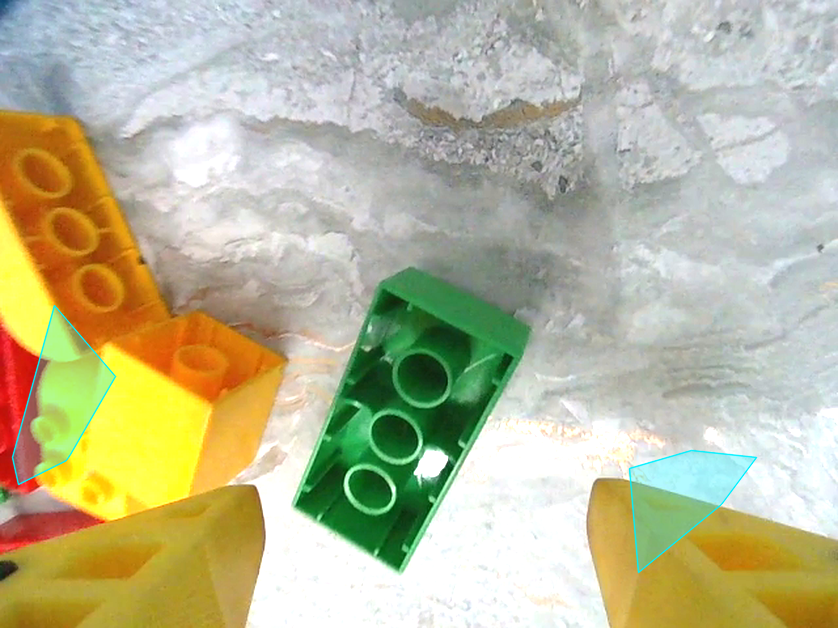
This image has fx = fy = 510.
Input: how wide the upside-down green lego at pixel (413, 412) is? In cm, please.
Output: It's about 3.1 cm across.
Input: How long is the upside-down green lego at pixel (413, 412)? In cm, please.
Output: close to 6.6 cm
